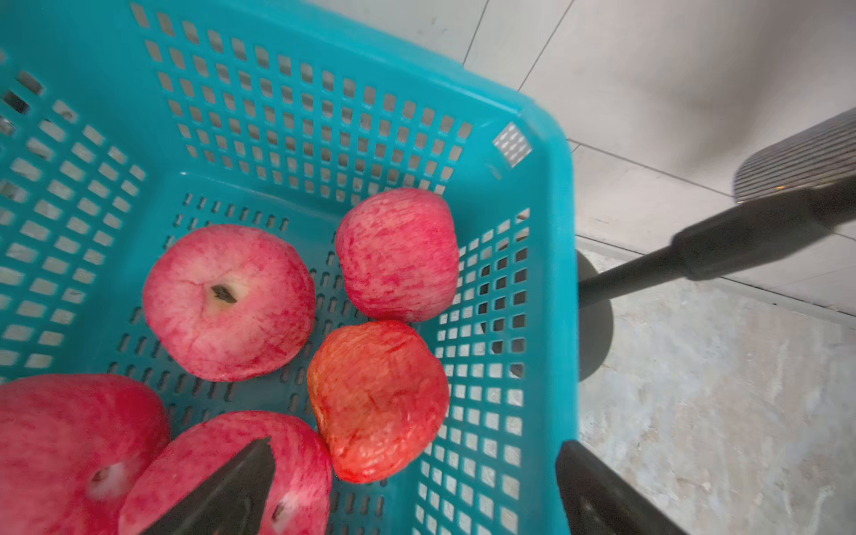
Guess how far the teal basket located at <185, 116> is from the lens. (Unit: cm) The teal basket sits about 17 cm away.
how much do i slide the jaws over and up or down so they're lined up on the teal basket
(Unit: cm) The offset is 13 cm to the left and 9 cm up.
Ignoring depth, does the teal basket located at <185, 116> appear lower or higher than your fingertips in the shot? The teal basket located at <185, 116> is higher in the shot.
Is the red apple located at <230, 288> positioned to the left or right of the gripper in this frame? Left.
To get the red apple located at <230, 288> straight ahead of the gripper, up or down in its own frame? In gripper coordinates, the vertical direction toward the red apple located at <230, 288> is up.
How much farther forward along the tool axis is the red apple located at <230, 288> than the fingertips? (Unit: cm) About 5 cm, forward only.
